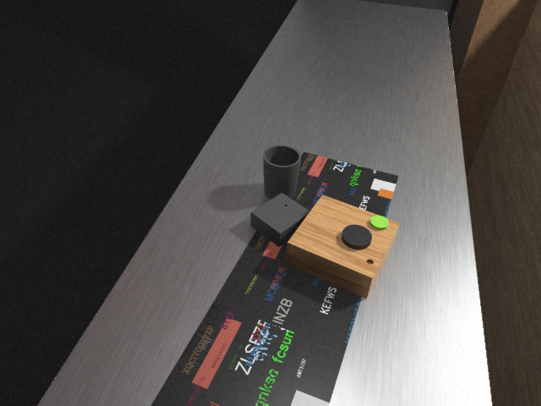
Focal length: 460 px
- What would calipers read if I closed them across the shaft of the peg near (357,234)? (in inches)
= 1.9
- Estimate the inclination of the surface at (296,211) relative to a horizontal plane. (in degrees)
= 0
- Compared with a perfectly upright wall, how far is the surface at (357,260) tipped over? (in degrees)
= 90
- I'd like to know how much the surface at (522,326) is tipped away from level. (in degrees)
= 90
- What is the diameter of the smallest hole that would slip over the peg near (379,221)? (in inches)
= 1.2
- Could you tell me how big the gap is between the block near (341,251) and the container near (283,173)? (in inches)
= 2.5
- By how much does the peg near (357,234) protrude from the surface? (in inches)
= 0.4
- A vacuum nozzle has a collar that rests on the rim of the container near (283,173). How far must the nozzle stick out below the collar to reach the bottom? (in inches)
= 3.3
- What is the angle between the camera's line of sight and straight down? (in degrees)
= 49
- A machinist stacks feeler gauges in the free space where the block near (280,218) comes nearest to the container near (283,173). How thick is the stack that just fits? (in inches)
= 0.4
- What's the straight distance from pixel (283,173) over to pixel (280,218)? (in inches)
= 3.4
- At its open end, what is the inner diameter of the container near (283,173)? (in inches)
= 2.4
